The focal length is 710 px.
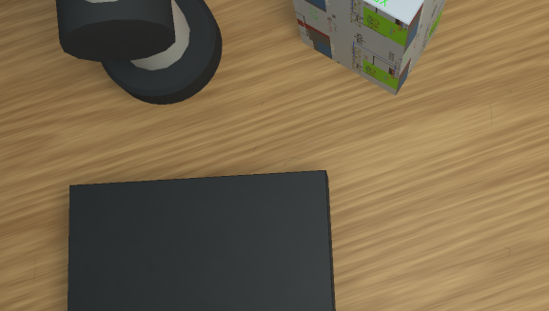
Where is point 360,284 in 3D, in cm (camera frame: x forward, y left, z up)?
(55.4, -6.7, -10.1)

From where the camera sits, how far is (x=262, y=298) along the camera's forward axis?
52.0 centimetres

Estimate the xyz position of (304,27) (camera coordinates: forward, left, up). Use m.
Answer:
(0.549, -0.024, 0.100)

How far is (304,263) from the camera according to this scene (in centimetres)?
52.1

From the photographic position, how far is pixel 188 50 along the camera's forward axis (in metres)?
0.569

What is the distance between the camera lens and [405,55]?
48.9 centimetres

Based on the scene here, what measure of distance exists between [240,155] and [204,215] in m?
0.071

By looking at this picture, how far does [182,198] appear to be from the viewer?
541 mm

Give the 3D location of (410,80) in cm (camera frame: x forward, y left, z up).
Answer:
(57.9, -11.2, 6.2)

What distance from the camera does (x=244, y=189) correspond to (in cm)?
53.6

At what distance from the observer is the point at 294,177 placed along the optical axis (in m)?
0.533

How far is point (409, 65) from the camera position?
21.43 inches

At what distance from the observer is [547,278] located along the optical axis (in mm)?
538
